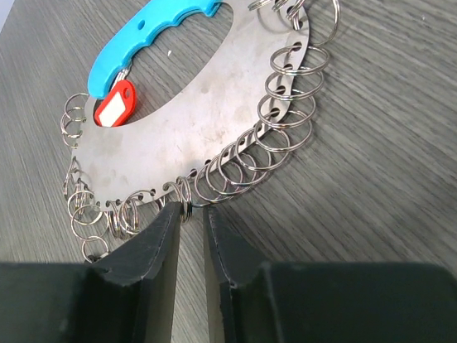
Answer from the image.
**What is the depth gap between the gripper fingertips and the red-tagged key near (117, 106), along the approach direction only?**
7.9 cm

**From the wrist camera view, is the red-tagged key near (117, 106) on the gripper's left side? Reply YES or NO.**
YES

